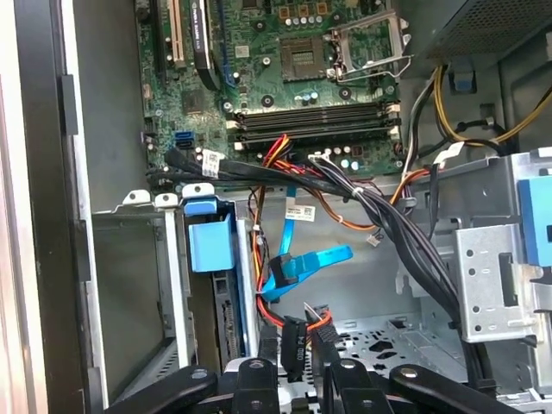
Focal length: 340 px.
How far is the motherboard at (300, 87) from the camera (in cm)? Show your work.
Real size ≈ 24.5 cm
Edges: (142, 87), (397, 87)
Apparent size = 397 - 142 = 255 px
Depth = focal length × real size / apparent size = 340 × 24.5 / 255 = 32.7 cm
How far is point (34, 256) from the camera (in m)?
0.170
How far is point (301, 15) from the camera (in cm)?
32.5
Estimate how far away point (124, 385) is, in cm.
22.6
